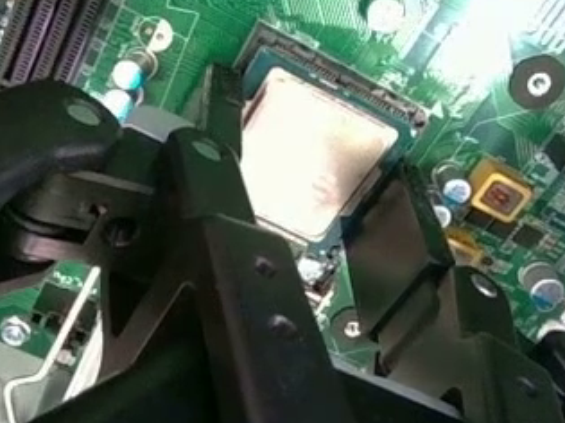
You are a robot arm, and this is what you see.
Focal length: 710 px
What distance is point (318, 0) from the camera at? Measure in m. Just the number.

0.14

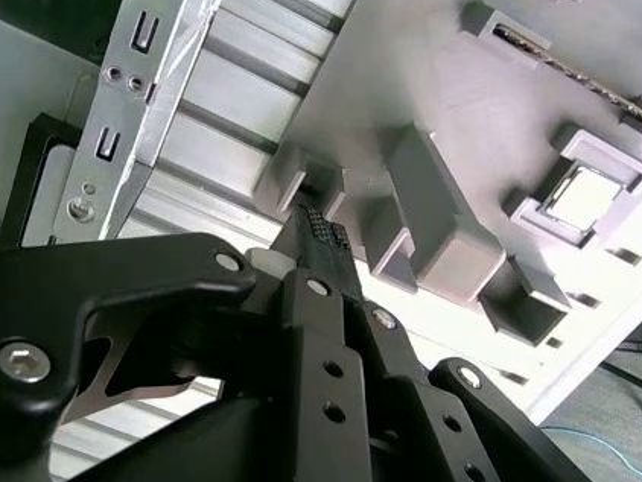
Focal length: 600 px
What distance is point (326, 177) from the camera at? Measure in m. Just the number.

0.36

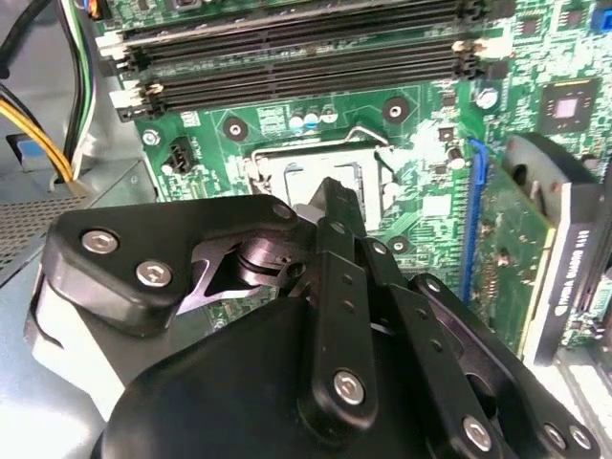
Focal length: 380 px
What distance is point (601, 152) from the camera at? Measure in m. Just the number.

0.17

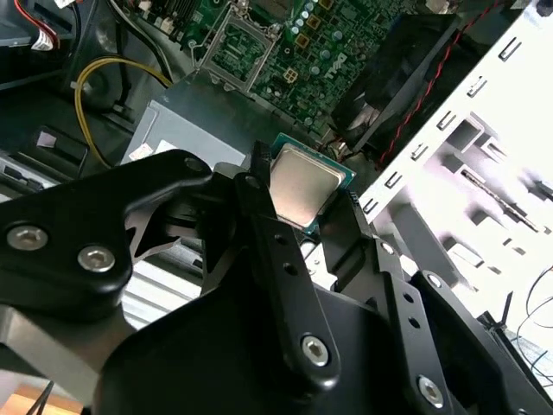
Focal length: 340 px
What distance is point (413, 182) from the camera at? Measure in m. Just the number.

0.40

